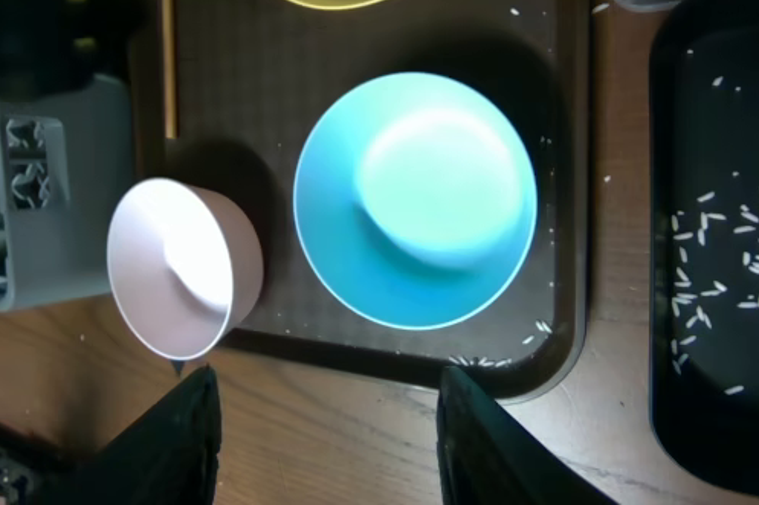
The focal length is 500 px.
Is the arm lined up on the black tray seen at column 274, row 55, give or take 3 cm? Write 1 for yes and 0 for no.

0

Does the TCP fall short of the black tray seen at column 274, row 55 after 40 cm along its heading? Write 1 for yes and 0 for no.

0

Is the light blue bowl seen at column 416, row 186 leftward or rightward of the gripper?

Pretty sure it's right.

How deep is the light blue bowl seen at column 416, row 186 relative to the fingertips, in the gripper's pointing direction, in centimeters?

Estimated 18.2 cm.

